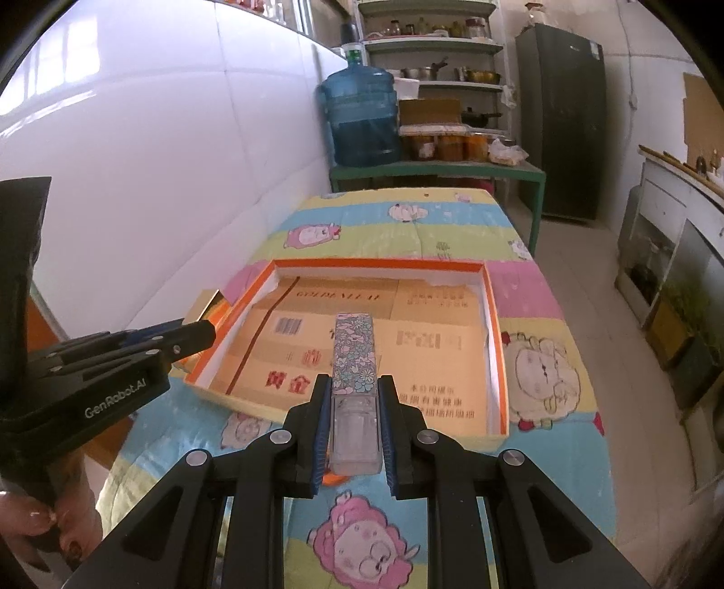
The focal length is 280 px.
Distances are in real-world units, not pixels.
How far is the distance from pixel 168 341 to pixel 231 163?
44.9cm

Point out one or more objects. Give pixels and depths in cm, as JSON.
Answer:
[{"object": "floral-patterned case", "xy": [354, 363], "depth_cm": 12.4}]

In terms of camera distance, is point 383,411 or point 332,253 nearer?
point 383,411

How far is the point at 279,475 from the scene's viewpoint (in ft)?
0.21

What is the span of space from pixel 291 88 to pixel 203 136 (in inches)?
16.89

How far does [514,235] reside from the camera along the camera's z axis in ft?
1.46

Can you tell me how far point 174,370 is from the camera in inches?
11.66

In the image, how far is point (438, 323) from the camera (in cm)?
29.8

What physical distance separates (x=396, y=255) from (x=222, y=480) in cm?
40.4

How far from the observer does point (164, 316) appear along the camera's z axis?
0.32 meters

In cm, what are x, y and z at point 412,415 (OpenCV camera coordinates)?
(1.8, 3.5, 8.7)

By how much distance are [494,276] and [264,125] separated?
1.889ft

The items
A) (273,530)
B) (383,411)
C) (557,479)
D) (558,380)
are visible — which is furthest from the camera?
(558,380)

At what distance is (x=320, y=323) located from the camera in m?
0.32

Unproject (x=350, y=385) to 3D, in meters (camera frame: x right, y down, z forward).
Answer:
(-0.003, 0.032, 0.115)

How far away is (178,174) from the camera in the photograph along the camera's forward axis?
1.039ft

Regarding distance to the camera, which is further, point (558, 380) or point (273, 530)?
point (558, 380)

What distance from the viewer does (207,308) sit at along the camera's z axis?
6.81 inches
